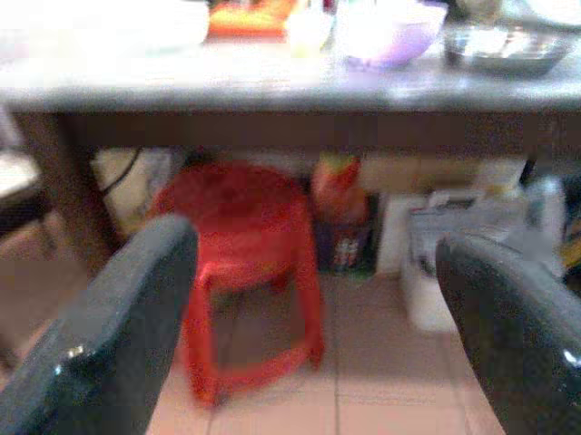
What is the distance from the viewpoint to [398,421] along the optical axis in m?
0.811

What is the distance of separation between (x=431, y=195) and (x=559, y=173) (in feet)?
1.488

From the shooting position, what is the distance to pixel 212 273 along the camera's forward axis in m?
0.622

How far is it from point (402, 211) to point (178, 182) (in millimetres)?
593

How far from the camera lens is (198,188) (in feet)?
2.530

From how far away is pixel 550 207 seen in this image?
3.159 ft

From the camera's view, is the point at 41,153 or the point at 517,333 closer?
the point at 517,333

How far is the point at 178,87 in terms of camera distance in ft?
1.381

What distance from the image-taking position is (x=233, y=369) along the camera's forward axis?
90.3cm

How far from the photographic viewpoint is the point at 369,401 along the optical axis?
84.7cm

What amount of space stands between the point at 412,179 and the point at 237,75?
26.07 inches

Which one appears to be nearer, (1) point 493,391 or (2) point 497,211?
(1) point 493,391

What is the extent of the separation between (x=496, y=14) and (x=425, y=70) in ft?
1.962

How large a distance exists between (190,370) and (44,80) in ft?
1.989

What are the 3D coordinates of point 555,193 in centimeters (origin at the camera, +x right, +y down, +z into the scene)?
(71.4, -6.3, 100.7)

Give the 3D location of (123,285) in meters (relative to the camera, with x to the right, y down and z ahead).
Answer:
(-0.030, 0.012, 0.065)

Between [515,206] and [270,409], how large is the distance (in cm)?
81.3

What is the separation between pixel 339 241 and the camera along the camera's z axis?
3.712 ft

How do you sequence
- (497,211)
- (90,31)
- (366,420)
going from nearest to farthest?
(90,31) → (366,420) → (497,211)

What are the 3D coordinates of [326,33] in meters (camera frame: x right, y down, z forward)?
(0.050, -0.290, 0.580)

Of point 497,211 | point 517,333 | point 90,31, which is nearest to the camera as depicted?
point 517,333

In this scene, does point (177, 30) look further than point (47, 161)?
Yes

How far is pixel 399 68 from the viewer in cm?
48.3
